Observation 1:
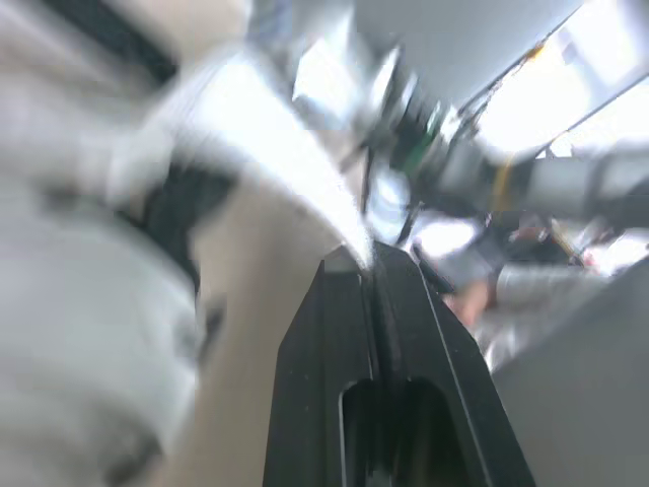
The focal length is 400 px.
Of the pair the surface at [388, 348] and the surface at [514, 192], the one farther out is the surface at [514, 192].
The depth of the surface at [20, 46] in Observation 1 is 0.22 meters.
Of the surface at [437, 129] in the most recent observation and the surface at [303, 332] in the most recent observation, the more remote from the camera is the surface at [437, 129] in the most recent observation.
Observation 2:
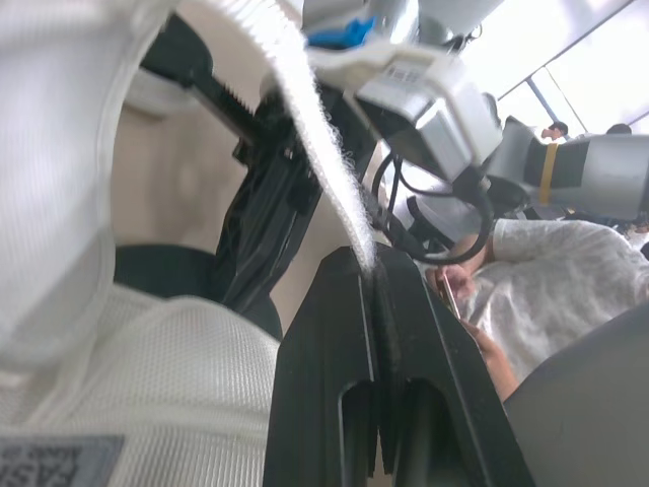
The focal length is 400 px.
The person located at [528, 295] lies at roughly 0.86 meters from the camera.
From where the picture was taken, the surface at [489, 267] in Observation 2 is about 0.94 meters away.
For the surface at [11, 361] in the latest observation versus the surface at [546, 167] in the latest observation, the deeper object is the surface at [546, 167] in the latest observation.
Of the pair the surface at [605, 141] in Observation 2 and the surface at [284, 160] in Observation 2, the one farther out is the surface at [605, 141] in Observation 2.
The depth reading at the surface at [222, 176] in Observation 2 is 0.25 meters.
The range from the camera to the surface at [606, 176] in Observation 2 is 0.28 meters.
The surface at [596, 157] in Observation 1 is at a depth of 0.32 meters.
